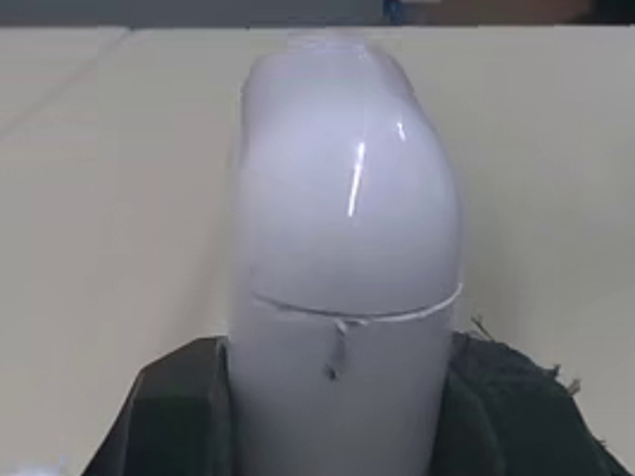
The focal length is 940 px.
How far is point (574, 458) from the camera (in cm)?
7.0
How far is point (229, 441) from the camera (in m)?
0.079
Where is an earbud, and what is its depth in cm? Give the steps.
Location: (346, 260)
Edge pixels: (236, 283), (457, 294)
Apparent span = √((457 - 236)² + (294 - 283)²) = 221 px
True span ≈ 1.9 cm
Depth = focal length × true span / apparent span = 940 × 1.9 / 221 = 8.1 cm
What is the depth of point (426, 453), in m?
0.083
